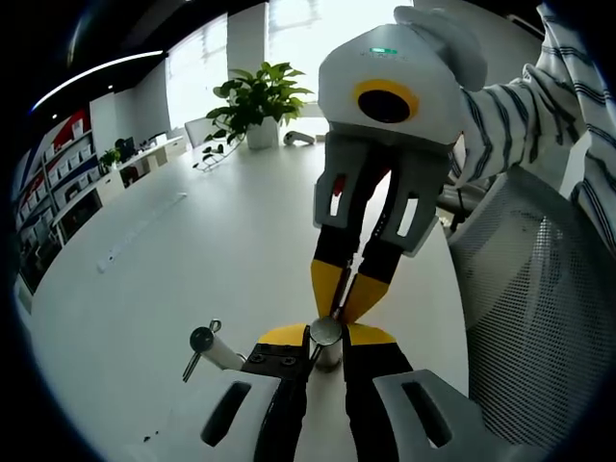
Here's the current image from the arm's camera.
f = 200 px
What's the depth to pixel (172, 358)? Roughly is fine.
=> Approximately 14 cm
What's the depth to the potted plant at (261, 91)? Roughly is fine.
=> Approximately 59 cm
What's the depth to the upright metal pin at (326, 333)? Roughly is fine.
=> Approximately 11 cm
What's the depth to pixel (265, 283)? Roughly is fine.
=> Approximately 22 cm
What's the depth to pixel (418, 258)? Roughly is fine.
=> Approximately 25 cm
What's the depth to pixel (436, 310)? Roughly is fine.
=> Approximately 18 cm
